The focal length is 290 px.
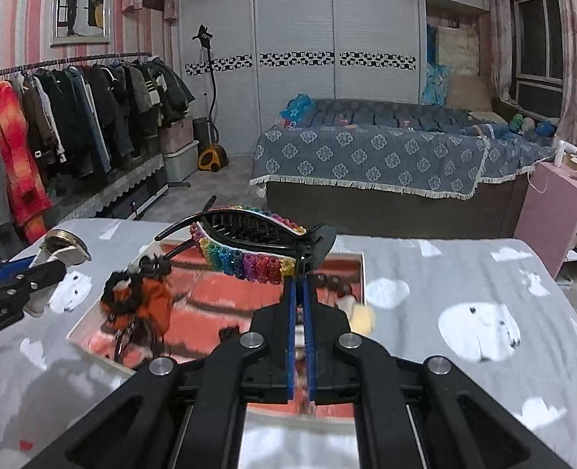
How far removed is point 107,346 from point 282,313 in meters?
0.315

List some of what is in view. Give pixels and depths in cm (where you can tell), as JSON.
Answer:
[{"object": "box", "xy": [342, 264], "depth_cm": 39.3}, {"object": "pink shelf", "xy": [566, 206]}, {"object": "black-and-orange scrunchie", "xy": [139, 297], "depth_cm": 30.6}]

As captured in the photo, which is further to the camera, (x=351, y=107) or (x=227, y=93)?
(x=227, y=93)

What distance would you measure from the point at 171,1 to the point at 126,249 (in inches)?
138.45

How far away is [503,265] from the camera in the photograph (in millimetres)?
356

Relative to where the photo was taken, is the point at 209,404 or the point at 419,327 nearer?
the point at 209,404

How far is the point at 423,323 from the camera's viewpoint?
0.975 ft

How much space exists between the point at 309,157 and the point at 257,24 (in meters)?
2.427

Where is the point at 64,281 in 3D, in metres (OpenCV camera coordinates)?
(-0.386, 0.089, 0.382)

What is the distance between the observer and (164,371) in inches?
2.58

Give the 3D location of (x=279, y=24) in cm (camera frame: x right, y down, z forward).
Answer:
(-11.2, -238.8, 264.8)

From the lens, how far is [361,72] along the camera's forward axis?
2.835 metres

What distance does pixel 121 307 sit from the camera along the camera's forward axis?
296mm

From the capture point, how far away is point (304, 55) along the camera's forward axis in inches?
111.44

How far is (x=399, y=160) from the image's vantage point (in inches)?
53.91

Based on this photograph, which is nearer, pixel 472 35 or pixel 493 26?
pixel 493 26

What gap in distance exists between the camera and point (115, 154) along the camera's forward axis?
65.50 inches

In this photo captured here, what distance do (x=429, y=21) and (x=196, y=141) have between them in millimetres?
3209
